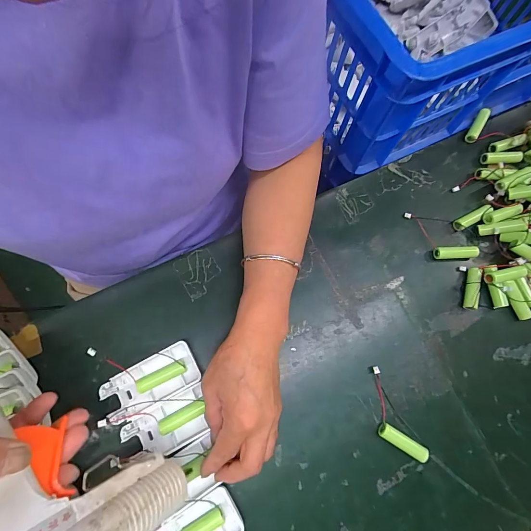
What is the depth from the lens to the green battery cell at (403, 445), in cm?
31.5
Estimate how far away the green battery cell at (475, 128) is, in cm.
41.6
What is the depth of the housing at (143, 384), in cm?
31.5
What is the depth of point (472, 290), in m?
0.353
